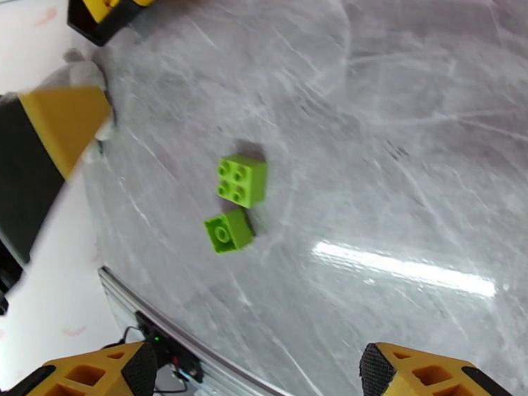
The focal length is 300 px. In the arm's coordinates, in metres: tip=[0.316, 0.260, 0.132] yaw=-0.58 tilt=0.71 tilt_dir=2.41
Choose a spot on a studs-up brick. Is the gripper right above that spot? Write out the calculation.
Studs-up brick: pixel (243, 175)
Going straight down, the gripper lands at: (383, 236)
Gap right in the image ~ -0.100 m
Gap up in the image ~ 0.027 m
Image right, in the arm's axes = (cos(yaw), sin(yaw)) = (cos(-0.58), sin(-0.58)) = (0.836, -0.548)
Image up, in the arm's axes = (-sin(yaw), cos(yaw)) = (0.548, 0.836)
Move = gap right * image right + gap up * image up = -0.100 * (0.836, -0.548) + 0.027 * (0.548, 0.836) = (-0.069, 0.077) m
New position = tip + move = (0.316, 0.260) + (-0.069, 0.077) = (0.247, 0.337) m
Distance to move = sqrt((-0.069)**2 + 0.077**2) = 0.103 m
Lined up (within 0.02 m)? 0.103 >= 0.02, so no
